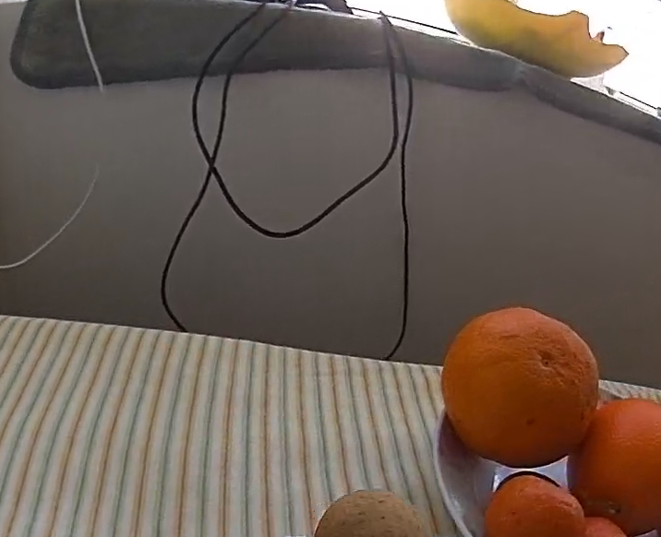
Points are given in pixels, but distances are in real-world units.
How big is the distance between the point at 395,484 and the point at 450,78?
334 millimetres

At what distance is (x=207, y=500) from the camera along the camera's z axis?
0.216 metres

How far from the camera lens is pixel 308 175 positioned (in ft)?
1.551

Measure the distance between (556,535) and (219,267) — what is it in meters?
0.388

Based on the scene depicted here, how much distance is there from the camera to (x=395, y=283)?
528 millimetres

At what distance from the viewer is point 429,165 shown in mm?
480

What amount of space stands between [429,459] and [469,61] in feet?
1.077

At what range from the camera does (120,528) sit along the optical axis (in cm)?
19.8

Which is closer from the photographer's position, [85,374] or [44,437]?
[44,437]

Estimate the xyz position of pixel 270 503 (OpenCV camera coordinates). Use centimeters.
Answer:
(-2.6, 9.7, 22.2)

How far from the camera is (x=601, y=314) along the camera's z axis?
1.847ft

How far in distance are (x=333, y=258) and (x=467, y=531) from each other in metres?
0.344

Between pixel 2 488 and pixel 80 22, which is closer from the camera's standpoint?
pixel 2 488

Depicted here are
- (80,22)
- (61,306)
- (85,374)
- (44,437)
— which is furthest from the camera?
(61,306)

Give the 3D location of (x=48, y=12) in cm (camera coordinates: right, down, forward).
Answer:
(-22.6, -22.2, 39.0)

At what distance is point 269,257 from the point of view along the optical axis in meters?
0.504

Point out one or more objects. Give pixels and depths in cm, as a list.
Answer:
- striped cloth (10, 488): 20.0 cm
- beige half-wall (564, 211): 50.8 cm
- yellow dish (527, 37): 44.9 cm
- grey-green padded ledge (125, 41): 40.7 cm

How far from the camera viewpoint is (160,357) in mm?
295
